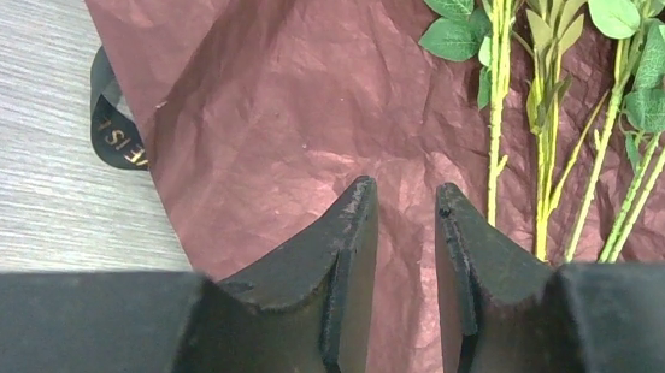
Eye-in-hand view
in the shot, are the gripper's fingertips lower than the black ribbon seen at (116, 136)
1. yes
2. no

1

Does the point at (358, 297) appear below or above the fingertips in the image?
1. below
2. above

1

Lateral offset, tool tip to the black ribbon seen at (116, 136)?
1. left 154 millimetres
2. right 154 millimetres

1

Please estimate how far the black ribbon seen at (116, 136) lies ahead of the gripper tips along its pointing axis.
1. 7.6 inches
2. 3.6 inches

2

